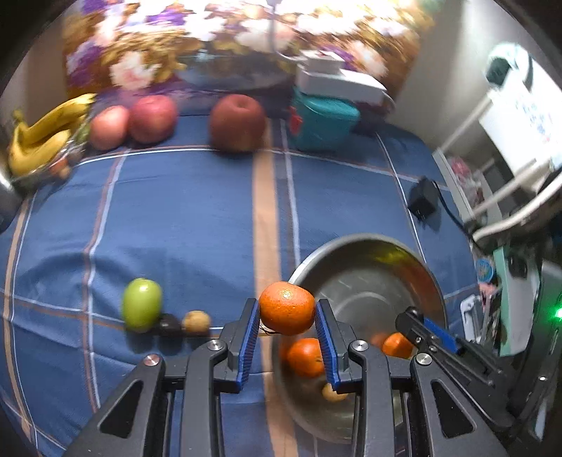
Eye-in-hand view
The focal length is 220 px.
Input: Please determine whether the surface at (295,379) is closer to the camera than the surface at (149,212). Reply YES or NO.
Output: YES.
Input: Range to the surface at (135,177) in centimetres?
Output: The surface at (135,177) sits about 22.1 centimeters away.
Input: Range to the surface at (317,132) in centimetres?
Output: 26.5 centimeters from the camera.
Input: Depth ordering question: the surface at (316,397) in front of the surface at (230,104) relative to the camera? Reply YES or NO.
Output: YES.
Input: Tell me how far it is between the surface at (149,212) and the surface at (316,397). Give it in centimetres.
Output: I get 27.3 centimeters.
Input: Depth of the surface at (236,150) from the viewer in centimetres?
Output: 25.5 centimeters or so.
